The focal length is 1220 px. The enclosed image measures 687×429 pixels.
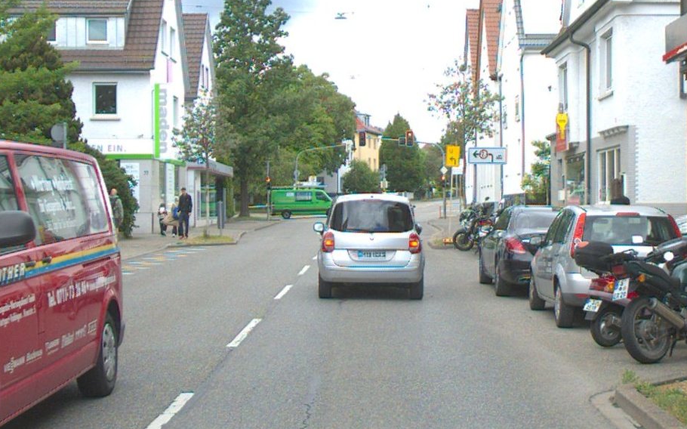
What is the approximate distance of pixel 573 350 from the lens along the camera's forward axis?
491 inches

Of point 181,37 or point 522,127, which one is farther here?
point 181,37

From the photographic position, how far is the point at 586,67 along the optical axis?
3683 cm

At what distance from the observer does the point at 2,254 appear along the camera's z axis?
23.3ft

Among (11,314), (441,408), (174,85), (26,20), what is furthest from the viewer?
(174,85)

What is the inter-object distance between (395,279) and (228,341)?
5210 millimetres

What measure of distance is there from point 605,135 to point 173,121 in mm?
24276

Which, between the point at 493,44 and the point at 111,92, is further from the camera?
the point at 493,44

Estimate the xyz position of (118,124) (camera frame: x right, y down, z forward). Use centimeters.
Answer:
(-955, -364, 5245)

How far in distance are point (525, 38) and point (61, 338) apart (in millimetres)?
43823

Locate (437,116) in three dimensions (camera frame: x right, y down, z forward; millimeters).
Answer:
(3166, -3136, 40795)

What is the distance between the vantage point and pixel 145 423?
8557 mm

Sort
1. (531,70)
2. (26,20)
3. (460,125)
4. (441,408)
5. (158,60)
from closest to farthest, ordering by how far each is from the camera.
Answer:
1. (441,408)
2. (460,125)
3. (26,20)
4. (531,70)
5. (158,60)

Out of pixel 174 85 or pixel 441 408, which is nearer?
pixel 441 408

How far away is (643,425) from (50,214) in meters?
4.23

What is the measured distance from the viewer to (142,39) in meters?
53.1

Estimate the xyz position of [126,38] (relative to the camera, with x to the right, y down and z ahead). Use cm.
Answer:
(-933, -721, 5293)

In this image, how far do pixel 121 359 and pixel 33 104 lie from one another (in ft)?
122

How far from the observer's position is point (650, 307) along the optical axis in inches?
449

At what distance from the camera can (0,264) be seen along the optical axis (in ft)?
23.3

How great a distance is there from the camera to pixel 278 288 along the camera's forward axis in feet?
70.1

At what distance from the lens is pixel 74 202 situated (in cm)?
920

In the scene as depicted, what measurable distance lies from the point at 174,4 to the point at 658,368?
4964 centimetres
